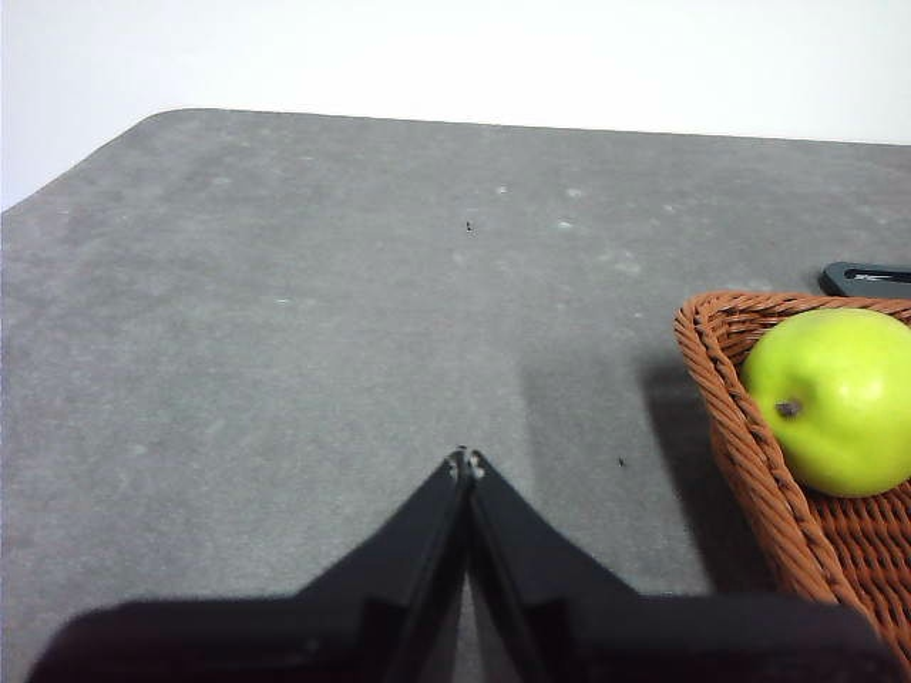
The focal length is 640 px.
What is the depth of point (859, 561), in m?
0.237
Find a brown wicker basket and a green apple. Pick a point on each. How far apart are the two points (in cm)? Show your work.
Brown wicker basket: pixel (807, 537), depth: about 18.7 cm
Green apple: pixel (827, 376), depth: about 22.9 cm
Gap in the image plane: about 5.3 cm
Depth gap = 22.9 - 18.7 = 4.2 cm
Distance = sqrt(gap in the image plane^2 + depth gap^2) = sqrt(5.3^2 + 4.2^2) = 6.8 cm
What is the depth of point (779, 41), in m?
0.682
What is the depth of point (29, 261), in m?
0.418
